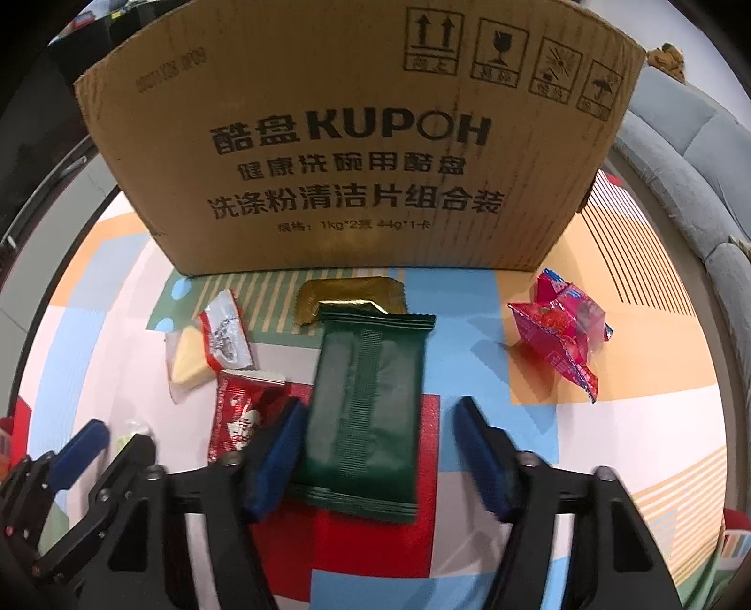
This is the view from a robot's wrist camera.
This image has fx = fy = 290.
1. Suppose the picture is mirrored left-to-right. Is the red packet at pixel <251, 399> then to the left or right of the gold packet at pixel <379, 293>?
right
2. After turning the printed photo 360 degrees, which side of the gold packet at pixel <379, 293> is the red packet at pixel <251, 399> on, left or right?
left
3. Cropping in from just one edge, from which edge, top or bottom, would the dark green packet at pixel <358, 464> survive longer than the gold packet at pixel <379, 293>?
top
